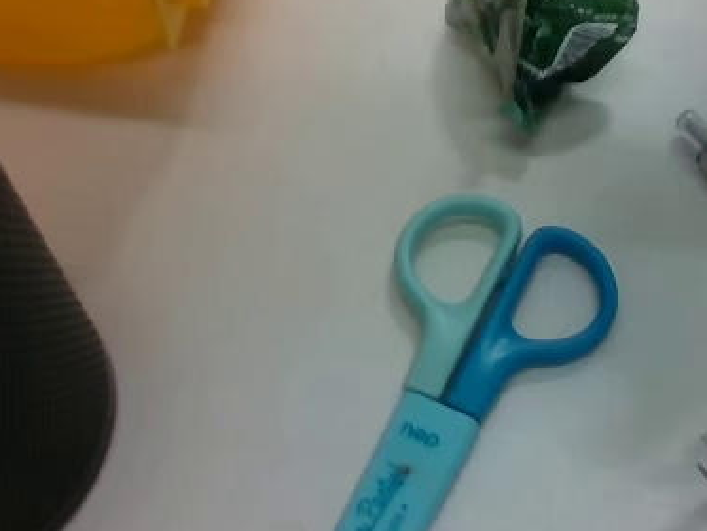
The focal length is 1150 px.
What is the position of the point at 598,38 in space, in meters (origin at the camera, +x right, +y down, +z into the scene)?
(0.060, -0.056, 0.281)

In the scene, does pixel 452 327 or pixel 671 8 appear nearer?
pixel 452 327

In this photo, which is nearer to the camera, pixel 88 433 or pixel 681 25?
pixel 88 433

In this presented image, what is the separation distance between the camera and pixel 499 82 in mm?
295

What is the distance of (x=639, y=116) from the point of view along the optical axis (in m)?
0.29

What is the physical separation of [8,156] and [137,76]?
39 millimetres

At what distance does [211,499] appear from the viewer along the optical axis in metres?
0.25

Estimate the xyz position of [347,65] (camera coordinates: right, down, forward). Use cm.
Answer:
(-0.1, -5.3, 30.8)

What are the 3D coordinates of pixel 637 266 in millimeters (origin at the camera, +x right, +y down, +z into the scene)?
(68, 0, 272)

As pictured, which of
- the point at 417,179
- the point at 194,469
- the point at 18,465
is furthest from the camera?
the point at 417,179

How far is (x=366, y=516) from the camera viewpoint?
0.24m

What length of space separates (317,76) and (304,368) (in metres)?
0.09

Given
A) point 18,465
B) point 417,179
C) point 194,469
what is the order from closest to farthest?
point 18,465 → point 194,469 → point 417,179

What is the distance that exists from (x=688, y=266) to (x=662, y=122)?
43 mm

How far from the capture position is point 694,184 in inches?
11.13

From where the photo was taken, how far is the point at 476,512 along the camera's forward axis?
244 mm

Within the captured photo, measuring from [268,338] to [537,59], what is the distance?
94mm

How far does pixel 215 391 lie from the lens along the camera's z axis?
26.3 cm

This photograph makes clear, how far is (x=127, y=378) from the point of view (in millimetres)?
266

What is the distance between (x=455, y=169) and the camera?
0.949ft

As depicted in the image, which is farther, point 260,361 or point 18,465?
point 260,361

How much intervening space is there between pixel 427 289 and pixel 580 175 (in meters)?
0.05

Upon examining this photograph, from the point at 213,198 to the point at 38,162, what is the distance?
1.79 inches
